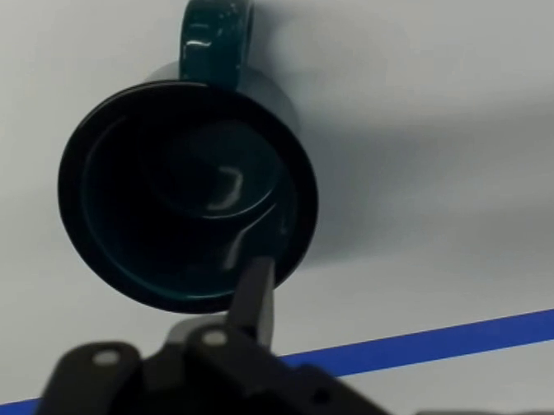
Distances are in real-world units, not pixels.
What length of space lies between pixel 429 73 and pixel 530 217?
0.359 ft

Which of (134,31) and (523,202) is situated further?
(523,202)

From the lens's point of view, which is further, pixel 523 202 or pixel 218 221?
pixel 523 202

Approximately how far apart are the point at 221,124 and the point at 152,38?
0.055 metres

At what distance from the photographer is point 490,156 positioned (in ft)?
1.095

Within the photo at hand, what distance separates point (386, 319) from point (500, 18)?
0.188 m

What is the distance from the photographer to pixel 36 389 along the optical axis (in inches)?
15.60

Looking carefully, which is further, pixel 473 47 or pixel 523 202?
pixel 523 202

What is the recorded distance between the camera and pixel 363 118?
0.326 meters

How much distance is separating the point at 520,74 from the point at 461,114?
0.120 feet

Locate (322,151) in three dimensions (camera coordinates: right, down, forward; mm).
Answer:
(26, -31, 334)

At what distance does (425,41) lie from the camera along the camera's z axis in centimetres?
30.9

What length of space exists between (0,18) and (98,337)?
19.0 centimetres

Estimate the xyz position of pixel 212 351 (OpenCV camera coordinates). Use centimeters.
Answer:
(-1.2, 2.6, 11.2)

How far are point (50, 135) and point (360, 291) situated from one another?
0.646 feet

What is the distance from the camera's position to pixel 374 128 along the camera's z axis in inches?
12.92

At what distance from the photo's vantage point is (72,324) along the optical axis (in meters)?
0.377

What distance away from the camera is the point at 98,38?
310 mm

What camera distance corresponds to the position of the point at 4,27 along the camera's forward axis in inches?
12.13

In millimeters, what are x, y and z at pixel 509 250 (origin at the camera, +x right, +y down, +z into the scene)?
(141, 26, 358)

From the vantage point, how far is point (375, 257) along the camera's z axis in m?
0.360

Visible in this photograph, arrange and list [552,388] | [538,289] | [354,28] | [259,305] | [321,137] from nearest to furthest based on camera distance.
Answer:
[259,305] → [354,28] → [321,137] → [538,289] → [552,388]

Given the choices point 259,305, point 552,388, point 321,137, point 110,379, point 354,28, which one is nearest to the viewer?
point 110,379
